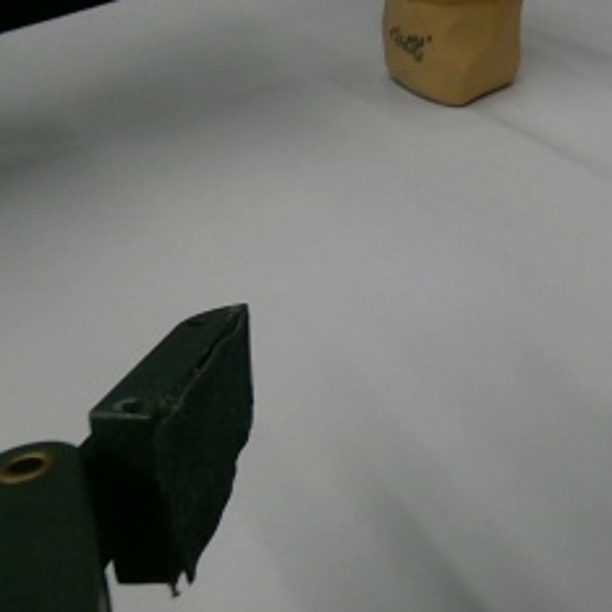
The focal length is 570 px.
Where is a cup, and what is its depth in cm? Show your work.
Position in the image: (453, 37)
Edge pixels: (385, 45), (519, 45)
Apparent span = 519 − 385 = 134 px
Physical span ≈ 7.7 cm
Depth = focal length × physical span ÷ apparent span = 570 × 7.7 ÷ 134 = 32.8 cm
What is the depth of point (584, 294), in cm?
21.8
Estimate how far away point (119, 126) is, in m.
0.357
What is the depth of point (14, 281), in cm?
26.1
